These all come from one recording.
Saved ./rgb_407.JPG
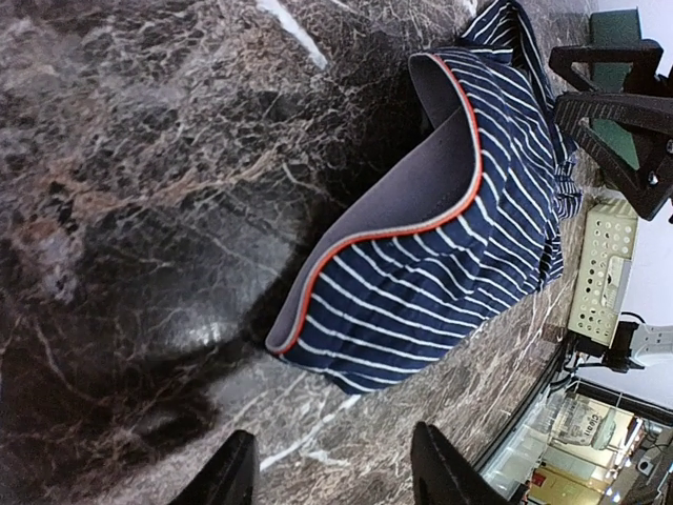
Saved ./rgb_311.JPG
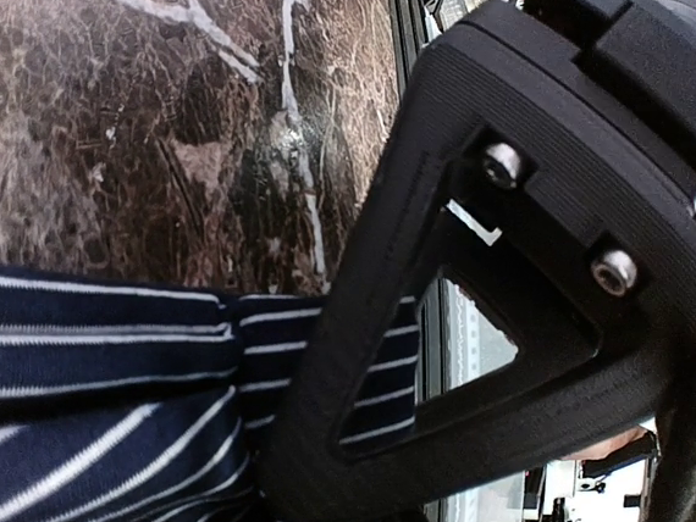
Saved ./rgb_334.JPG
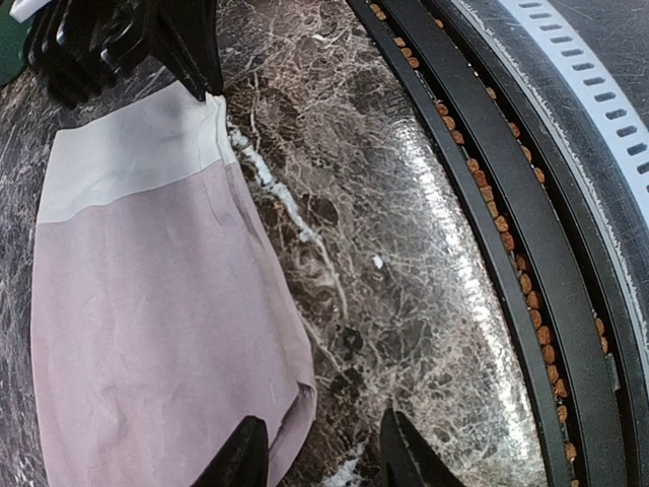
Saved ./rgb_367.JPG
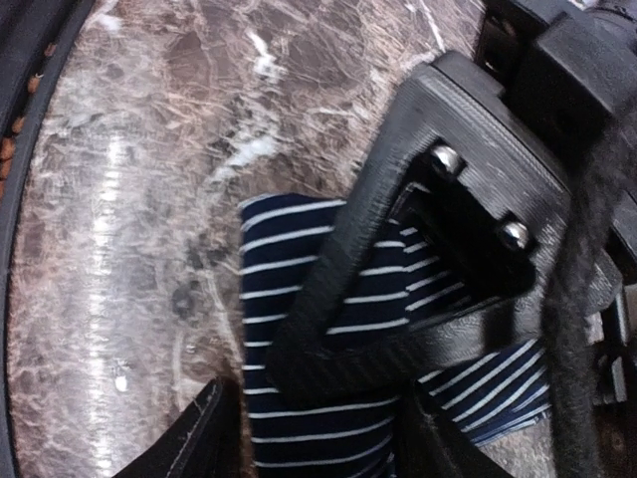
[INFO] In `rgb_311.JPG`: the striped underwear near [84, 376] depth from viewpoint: 2.0 inches.
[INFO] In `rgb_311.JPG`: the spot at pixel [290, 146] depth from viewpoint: 4.7 inches.
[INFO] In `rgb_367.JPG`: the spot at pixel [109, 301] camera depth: 3.6 inches.
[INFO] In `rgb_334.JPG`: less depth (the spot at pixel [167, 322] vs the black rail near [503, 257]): The black rail near [503, 257].
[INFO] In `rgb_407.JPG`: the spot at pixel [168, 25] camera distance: 2.7 inches.
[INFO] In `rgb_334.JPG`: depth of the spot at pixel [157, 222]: 6.5 inches.
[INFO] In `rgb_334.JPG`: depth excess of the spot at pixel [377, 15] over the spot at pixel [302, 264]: 1.3 inches.
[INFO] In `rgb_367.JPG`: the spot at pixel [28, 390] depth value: 3.0 inches.
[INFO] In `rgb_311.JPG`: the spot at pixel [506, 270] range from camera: 2.9 inches.
